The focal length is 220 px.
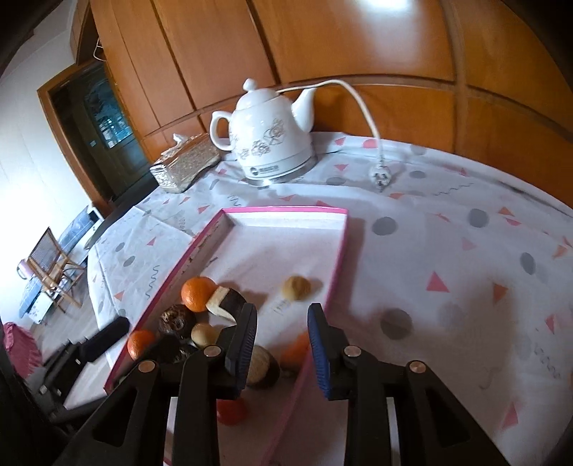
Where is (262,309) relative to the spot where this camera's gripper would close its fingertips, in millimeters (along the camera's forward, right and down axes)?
(83, -20, 22)

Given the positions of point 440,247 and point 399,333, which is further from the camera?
point 440,247

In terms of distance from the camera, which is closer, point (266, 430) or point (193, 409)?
point (193, 409)

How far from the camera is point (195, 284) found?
0.682ft

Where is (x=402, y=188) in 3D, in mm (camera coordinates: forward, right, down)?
(287, 183, -94)

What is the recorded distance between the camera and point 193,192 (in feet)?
1.590

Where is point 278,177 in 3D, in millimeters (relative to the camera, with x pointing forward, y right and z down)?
(385, -6, -132)

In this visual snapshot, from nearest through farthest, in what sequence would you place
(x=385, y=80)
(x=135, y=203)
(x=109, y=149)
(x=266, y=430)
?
1. (x=266, y=430)
2. (x=385, y=80)
3. (x=135, y=203)
4. (x=109, y=149)

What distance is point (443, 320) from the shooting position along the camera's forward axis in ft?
0.499

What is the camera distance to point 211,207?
1.317 ft

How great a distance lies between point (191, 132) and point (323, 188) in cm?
71.0

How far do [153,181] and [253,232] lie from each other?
0.680 metres

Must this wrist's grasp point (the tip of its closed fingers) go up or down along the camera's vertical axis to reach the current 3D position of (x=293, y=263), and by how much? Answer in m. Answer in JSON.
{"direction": "up", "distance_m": 0.022}

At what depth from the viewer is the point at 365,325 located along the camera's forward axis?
17.2 cm

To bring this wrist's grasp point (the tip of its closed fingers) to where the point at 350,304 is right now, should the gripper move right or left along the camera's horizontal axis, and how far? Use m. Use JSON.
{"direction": "right", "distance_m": 0.062}

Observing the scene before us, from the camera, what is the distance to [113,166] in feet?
10.017

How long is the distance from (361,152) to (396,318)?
1.059ft

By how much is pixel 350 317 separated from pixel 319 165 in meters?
0.305

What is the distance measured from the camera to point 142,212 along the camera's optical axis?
52.4 centimetres

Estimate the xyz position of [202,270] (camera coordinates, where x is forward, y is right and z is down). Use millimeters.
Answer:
(277, -104, 27)

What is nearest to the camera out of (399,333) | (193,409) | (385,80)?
(193,409)

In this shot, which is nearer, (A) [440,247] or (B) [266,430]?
(B) [266,430]

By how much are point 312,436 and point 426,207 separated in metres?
0.278

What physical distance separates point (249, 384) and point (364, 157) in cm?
40.5

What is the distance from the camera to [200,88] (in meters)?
0.529

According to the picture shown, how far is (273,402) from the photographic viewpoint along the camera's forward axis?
14.5 centimetres

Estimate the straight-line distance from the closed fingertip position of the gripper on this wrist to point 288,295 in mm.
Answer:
78
